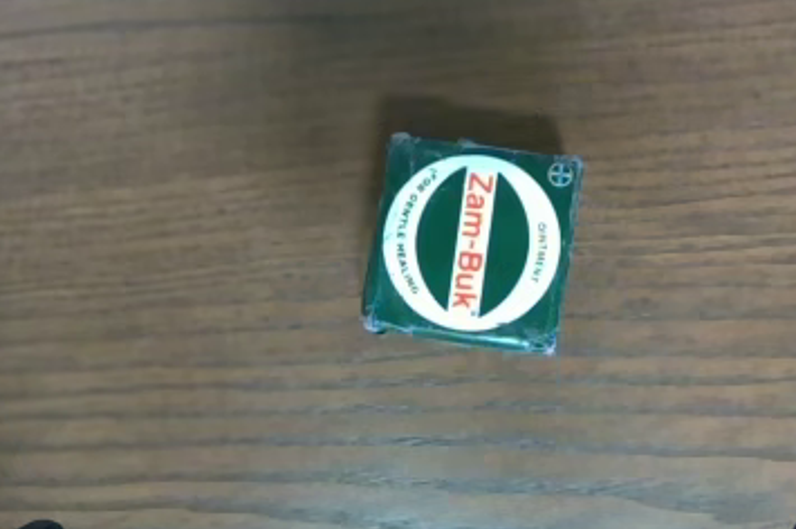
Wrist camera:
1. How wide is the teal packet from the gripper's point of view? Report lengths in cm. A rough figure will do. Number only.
6
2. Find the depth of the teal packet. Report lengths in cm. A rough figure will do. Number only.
23
